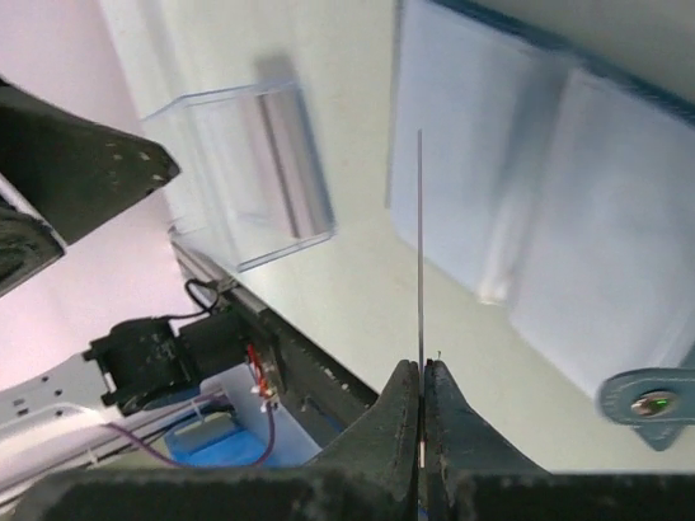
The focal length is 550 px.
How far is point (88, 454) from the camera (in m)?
0.817
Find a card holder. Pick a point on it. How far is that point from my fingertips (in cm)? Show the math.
Where the fingertips would meet: at (423, 370), depth ~ 14.9 cm
Card holder: at (647, 318), depth ~ 15.6 cm
Forward = object depth - fingertip depth = 15.6 - 14.9 = 0.7 cm
Right of the fingertips ~ 6.4 cm
Down from the fingertips ~ -1.4 cm
Distance = sqrt(forward**2 + right**2 + down**2) = sqrt(0.7**2 + 6.4**2 + (-1.4)**2) = 6.6 cm
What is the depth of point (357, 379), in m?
0.403
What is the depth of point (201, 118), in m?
0.469
